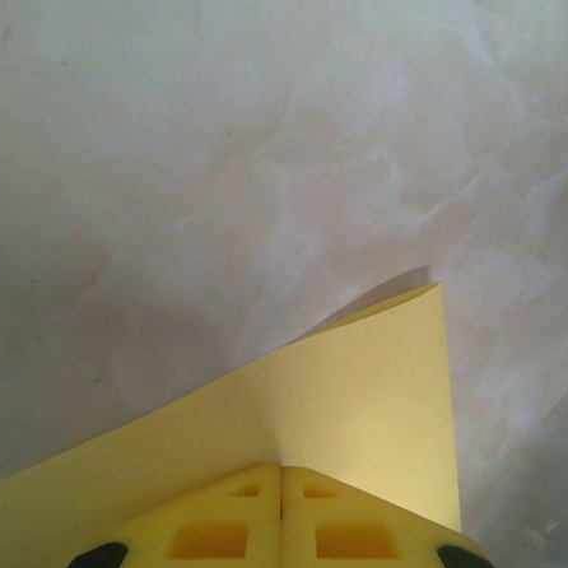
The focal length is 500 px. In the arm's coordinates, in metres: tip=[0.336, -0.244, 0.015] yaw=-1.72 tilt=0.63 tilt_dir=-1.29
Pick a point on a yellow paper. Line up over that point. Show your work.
Yellow paper: pixel (349, 404)
Where the gripper would land: (276, 488)
Gap right in the image ≈ 0.017 m
Gap up in the image ≈ 0.014 m
Image right, in the arm's axes = (cos(yaw), sin(yaw)) = (cos(-1.72), sin(-1.72)) = (-0.149, -0.989)
Image up, in the arm's axes = (-sin(yaw), cos(yaw)) = (0.989, -0.149)
Move = gap right × image right + gap up × image up = 0.017 × (-0.149, -0.989) + 0.014 × (0.989, -0.149) = (0.011, -0.019) m
Target = tip + move = (0.336, -0.244) + (0.011, -0.019) = (0.347, -0.263) m
Length of the move = √(0.011² + (-0.019)²) = 0.022 m
Lined up to begin with (within 0.02 m)? 0.022 ≥ 0.02, so no
